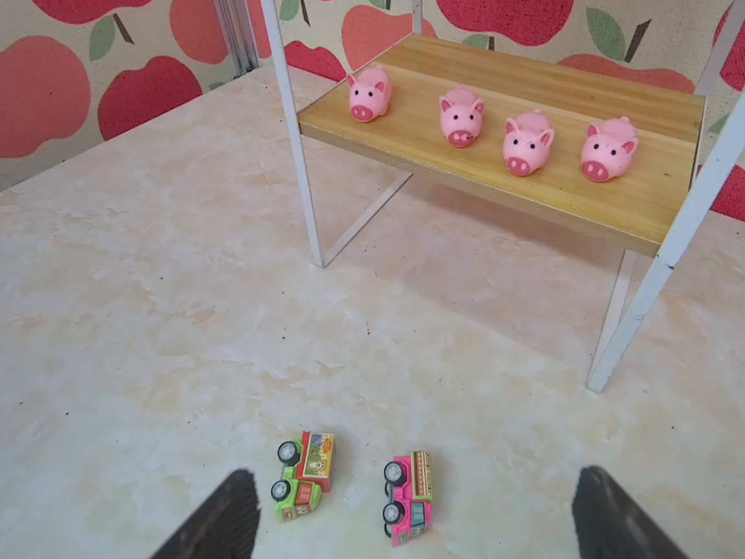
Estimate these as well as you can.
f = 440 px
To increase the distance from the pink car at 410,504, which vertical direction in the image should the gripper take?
up
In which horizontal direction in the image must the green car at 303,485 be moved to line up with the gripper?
right
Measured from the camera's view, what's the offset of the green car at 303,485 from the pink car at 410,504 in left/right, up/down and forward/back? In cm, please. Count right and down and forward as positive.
-7.2, -0.7, 1.0
